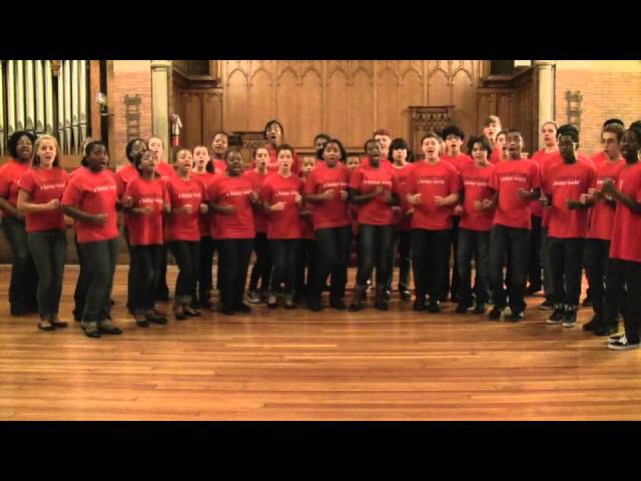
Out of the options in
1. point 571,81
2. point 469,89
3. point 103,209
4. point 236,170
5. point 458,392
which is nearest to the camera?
point 458,392

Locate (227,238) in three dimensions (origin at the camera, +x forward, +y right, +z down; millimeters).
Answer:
(6117, -802, -13)

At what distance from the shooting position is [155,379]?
4172mm

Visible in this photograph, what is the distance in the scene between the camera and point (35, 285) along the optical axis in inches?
256

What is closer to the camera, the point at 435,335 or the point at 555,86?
the point at 435,335

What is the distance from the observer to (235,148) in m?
6.38

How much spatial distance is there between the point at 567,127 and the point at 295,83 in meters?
7.79

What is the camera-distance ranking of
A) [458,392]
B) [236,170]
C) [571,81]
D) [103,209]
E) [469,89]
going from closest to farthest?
[458,392] < [103,209] < [236,170] < [571,81] < [469,89]

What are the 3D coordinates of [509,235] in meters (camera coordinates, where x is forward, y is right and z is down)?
(5.78, 1.54, -0.04)

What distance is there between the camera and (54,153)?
18.4 ft

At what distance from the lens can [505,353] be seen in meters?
4.77

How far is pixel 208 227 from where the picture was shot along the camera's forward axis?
6633 mm

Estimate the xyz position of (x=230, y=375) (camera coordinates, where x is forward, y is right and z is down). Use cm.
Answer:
(426, -54, 81)

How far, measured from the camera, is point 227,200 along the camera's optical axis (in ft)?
20.2

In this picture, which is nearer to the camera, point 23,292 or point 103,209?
point 103,209

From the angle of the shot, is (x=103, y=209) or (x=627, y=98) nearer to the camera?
(x=103, y=209)

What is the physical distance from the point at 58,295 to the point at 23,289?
2.47ft

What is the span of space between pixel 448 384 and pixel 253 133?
29.5ft

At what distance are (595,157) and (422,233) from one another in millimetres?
1620

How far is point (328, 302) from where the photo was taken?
22.4ft

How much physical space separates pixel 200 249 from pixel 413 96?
7.22 meters

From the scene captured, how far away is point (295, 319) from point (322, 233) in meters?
0.81

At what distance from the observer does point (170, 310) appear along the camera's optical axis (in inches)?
256
